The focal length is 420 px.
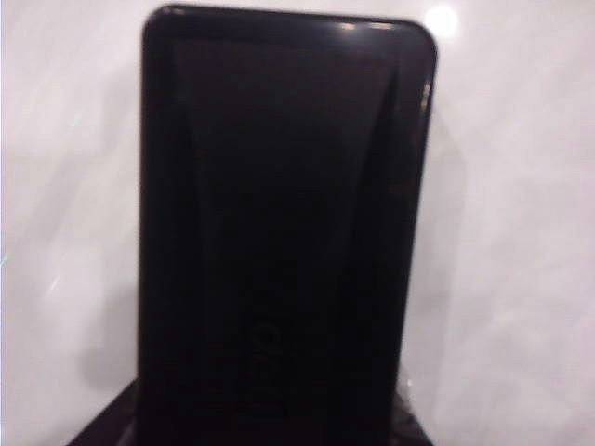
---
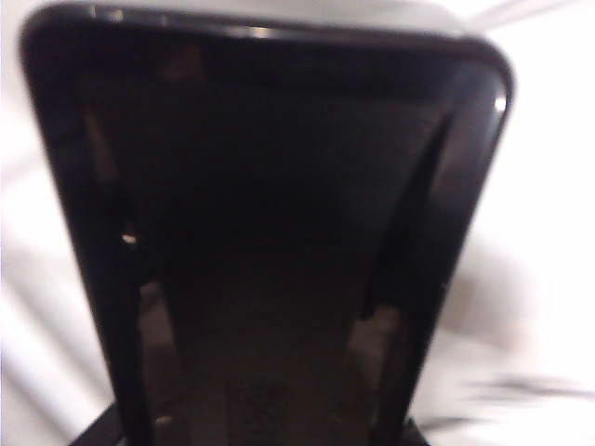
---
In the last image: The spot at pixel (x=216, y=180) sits 83 mm from the camera.
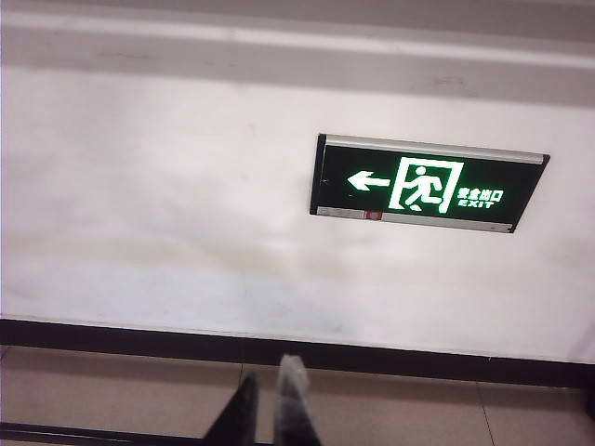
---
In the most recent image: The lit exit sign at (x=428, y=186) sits 730 mm from the camera.
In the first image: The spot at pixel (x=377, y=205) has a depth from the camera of 85 mm.
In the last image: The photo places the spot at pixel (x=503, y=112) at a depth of 657 mm.
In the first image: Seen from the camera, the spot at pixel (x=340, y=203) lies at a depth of 86 mm.
